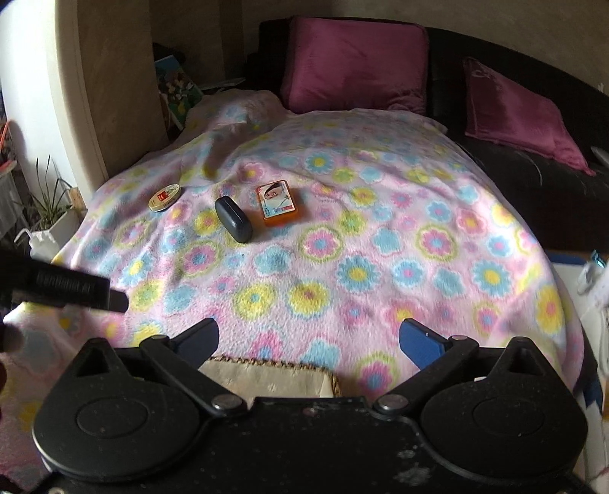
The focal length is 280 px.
distance from the round cream tin at (165, 197) to the dark oval case at (233, 219) is roughly eight inches
Of the two, the dark sofa at (533, 179) and the dark oval case at (233, 219), the farther is the dark sofa.
For the round cream tin at (165, 197) versus the lined woven basket at (274, 374), closer to the camera is the lined woven basket.
